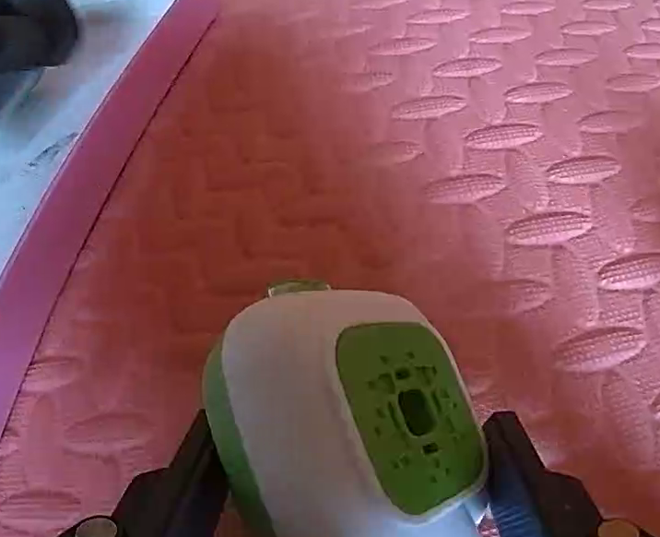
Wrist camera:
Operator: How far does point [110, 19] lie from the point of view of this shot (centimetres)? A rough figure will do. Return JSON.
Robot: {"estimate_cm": 27}
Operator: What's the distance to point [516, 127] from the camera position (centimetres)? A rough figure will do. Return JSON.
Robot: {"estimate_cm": 19}
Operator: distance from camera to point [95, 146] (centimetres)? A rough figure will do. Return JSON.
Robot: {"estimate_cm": 18}
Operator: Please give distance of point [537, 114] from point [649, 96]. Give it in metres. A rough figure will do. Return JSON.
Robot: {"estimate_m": 0.05}
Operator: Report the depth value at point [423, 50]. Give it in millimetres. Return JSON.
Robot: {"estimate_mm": 226}
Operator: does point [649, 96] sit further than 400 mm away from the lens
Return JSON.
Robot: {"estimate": false}
